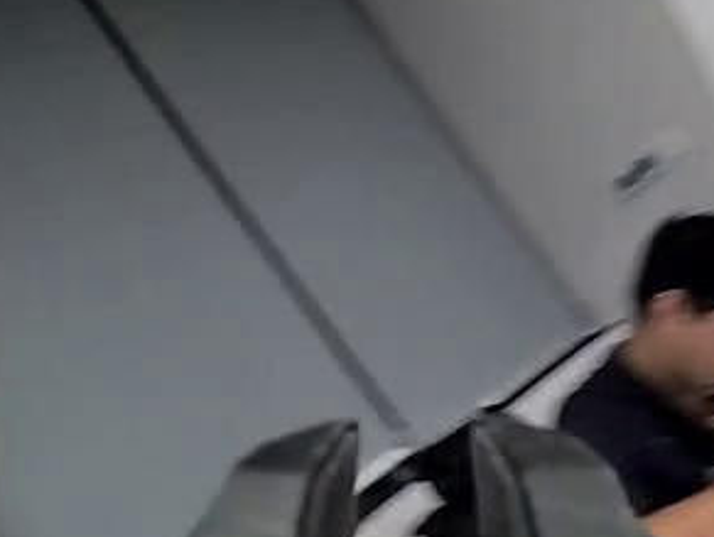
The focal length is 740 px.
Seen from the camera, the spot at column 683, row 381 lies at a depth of 109 cm.
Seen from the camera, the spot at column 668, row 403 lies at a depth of 112 cm.
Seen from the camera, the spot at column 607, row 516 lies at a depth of 7 cm.
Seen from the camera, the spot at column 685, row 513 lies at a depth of 88 cm.
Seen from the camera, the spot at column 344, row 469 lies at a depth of 8 cm.
